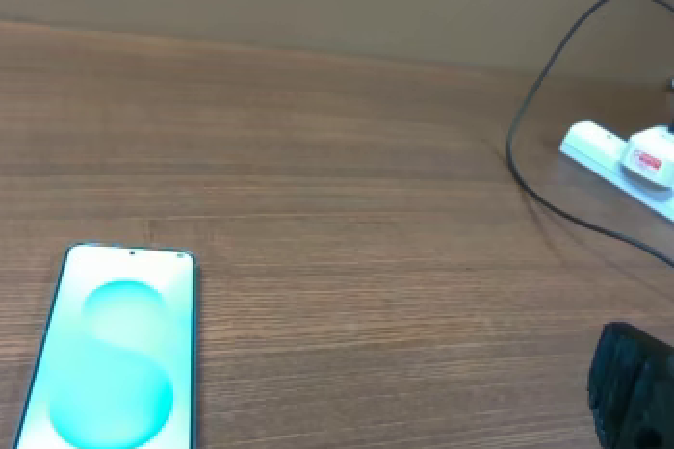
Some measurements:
In the photo, the phone near 106,428 is found to the left of the gripper.
The along-axis distance from the fingertips to the phone near 106,428 works out to 10.2 centimeters.
In image space, the end effector points at the phone near 106,428 after moving down.
